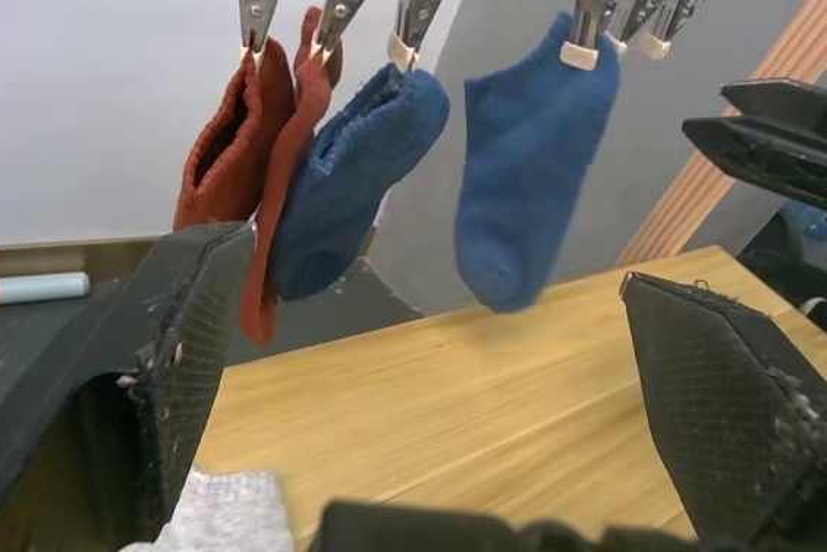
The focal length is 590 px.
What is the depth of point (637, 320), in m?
0.104
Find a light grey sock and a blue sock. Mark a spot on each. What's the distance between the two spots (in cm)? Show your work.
Light grey sock: pixel (226, 536), depth ≈ 27.3 cm
Blue sock: pixel (537, 113), depth ≈ 31.4 cm
Offset in the image plane ≈ 25.7 cm
Depth offset = 31.4 − 27.3 = 4.1 cm
Straight-line distance = √(offset in the image plane² + depth offset²) = √(25.7² + 4.1²) = 26.0 cm
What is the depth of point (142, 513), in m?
0.069
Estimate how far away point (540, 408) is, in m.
0.408
